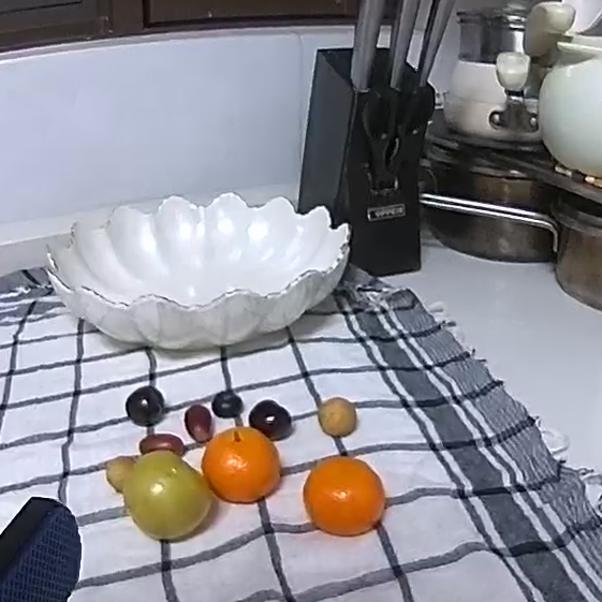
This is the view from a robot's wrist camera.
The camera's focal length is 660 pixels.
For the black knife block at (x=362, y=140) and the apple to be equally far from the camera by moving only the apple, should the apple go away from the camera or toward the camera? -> away from the camera
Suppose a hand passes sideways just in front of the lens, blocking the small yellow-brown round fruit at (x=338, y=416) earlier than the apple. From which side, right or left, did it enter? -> right
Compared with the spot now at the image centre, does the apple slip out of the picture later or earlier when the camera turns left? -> later
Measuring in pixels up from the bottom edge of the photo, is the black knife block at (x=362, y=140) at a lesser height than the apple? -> no
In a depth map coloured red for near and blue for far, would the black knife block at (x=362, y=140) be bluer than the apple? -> yes
